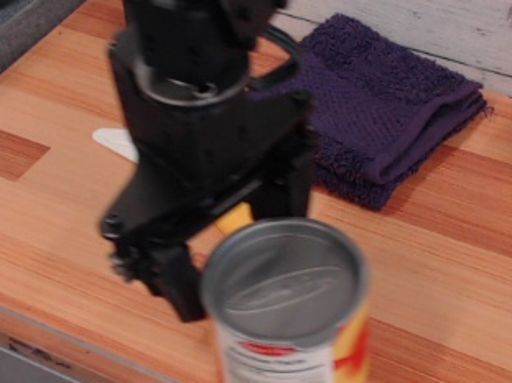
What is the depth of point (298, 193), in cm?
41.3
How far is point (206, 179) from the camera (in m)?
0.369
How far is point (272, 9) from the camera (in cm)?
34.5
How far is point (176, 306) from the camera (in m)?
0.394
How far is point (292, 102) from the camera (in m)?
0.400
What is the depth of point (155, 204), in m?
0.365
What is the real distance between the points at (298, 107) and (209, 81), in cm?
6.8
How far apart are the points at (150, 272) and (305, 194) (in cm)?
7.5
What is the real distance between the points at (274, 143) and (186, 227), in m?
0.051
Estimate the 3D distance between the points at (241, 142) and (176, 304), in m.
0.071
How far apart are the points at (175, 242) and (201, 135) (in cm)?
4.6
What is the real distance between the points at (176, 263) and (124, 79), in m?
0.071
